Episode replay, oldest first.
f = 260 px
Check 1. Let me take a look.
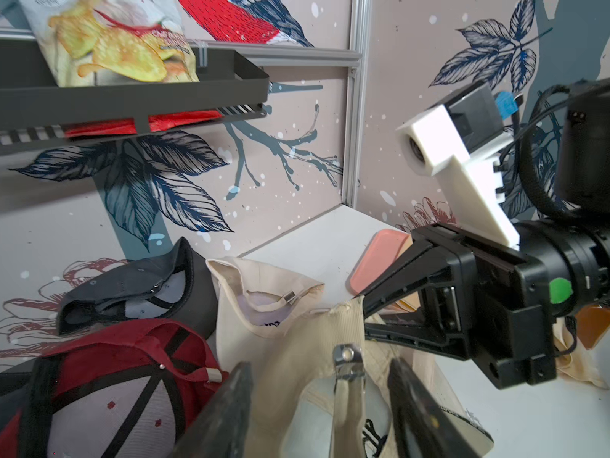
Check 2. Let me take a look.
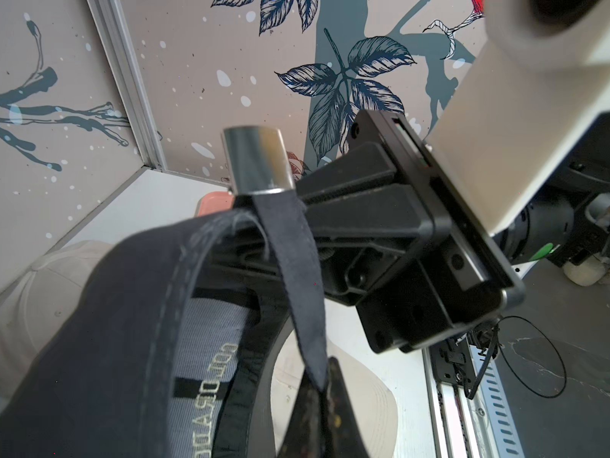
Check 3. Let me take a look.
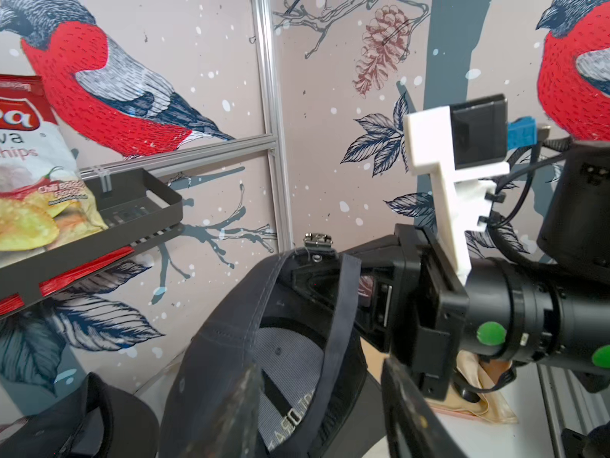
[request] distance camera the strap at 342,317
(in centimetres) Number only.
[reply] 15.0
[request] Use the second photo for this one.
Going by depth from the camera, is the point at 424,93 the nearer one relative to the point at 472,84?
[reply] no
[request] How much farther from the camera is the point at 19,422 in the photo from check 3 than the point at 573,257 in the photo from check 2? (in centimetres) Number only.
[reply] 28.6
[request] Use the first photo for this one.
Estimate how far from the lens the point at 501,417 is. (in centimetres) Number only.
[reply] 34.6
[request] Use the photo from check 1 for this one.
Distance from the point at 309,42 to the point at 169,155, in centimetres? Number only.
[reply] 42.6
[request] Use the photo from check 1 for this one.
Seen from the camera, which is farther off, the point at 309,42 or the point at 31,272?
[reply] point at 309,42
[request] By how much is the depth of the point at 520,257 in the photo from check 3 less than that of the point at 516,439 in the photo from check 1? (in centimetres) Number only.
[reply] 16.9
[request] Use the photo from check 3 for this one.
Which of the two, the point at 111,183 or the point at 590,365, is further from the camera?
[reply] point at 111,183
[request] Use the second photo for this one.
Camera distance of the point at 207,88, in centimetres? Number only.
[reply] 60.4
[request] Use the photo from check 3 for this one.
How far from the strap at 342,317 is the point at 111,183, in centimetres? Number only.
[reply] 45.9
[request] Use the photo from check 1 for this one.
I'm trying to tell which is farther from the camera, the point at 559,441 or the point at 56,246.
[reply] point at 56,246
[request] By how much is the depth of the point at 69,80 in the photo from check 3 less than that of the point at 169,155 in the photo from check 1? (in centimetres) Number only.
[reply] 10.5
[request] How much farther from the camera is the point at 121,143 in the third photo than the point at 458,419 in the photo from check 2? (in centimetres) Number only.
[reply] 10.8
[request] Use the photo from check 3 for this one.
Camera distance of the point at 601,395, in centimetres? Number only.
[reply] 47.0
